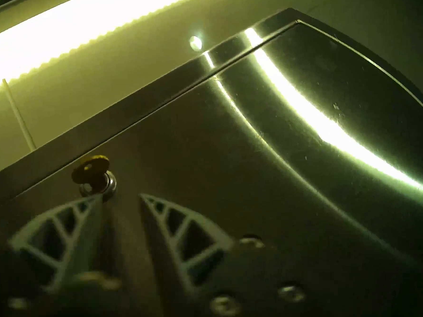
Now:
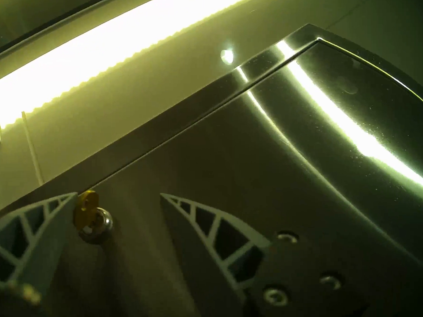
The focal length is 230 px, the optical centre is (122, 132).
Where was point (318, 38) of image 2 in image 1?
[298, 21]
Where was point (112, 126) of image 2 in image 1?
[102, 94]
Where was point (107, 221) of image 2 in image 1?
[111, 181]
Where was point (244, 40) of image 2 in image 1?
[226, 19]
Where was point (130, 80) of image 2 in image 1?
[117, 50]
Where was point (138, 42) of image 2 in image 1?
[123, 15]
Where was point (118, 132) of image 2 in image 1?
[110, 99]
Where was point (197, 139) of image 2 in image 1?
[189, 105]
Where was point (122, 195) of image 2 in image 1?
[120, 156]
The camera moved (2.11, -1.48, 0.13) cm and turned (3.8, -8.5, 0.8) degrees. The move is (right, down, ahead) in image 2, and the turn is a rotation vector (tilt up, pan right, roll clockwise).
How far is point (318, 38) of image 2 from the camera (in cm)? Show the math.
Match in image 1: (298, 21)
Lens distortion: too large to triangulate
Depth ≈ 19.2 cm
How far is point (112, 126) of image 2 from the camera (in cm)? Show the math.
Match in image 1: (102, 94)
Lens distortion: small
Without the rotation = (102, 94) rotated by (-3.8, 8.5, -0.8) degrees = (136, 110)
Shift in x = 136 − 112 = 24 px
Pixels from centre = 136 − 122 = 14 px
Depth = (focal length × move right − pixels from centre × move ahead) ÷ shift = (230 × 2.11 − 14 × 0.13) ÷ 24 = (485.3 − 1.82) ÷ 24 = 483.48 ÷ 24 = 20.1 cm
